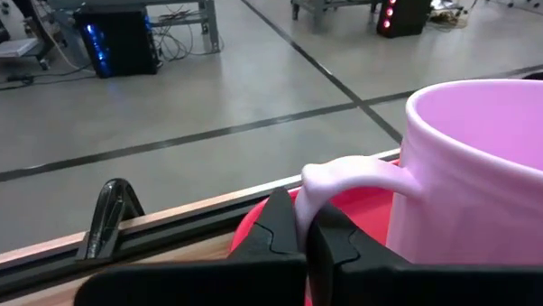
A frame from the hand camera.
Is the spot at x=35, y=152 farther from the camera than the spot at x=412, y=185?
yes
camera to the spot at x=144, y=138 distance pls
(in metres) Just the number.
1.8
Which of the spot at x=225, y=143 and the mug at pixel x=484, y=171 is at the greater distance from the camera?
spot at x=225, y=143
